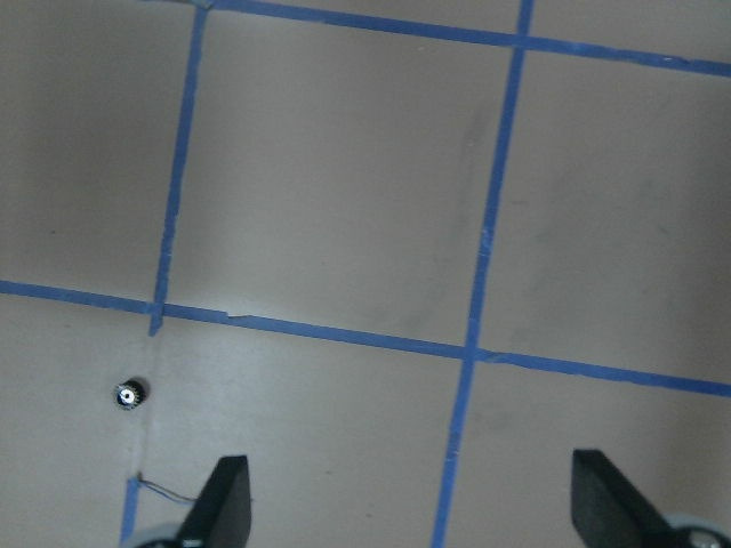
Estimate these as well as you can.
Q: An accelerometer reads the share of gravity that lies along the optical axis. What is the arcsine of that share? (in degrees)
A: 87°
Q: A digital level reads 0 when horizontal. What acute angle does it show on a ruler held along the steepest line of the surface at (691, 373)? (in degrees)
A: 0°
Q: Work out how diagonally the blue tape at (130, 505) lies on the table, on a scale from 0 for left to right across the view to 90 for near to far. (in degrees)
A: 81°
